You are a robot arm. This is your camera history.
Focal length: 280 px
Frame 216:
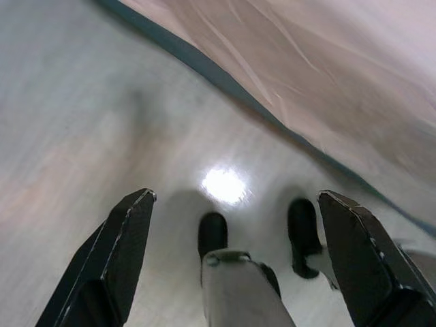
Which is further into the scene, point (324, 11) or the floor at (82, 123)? The floor at (82, 123)
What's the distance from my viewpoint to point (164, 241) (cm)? 62.0cm
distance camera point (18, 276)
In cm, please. 59.3cm
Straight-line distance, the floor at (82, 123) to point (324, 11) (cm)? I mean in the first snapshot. 53.7cm
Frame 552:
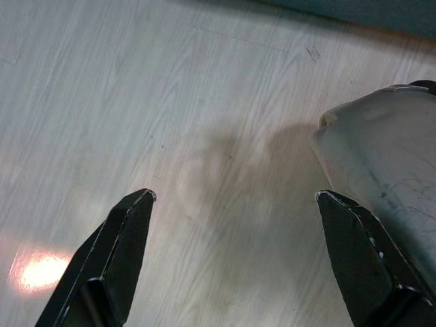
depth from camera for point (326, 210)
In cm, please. 10.7cm
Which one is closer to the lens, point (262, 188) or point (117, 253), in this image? Point (117, 253)
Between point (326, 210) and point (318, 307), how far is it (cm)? 32.9cm
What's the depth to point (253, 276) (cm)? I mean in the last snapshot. 39.9cm
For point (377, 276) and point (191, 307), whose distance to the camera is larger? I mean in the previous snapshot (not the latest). Point (191, 307)
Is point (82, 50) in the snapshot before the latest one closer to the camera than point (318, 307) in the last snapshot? No
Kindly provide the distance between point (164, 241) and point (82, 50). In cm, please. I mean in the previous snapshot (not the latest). 45.3cm
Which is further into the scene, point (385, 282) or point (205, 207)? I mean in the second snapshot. Point (205, 207)
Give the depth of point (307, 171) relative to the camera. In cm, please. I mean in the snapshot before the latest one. 64.4cm
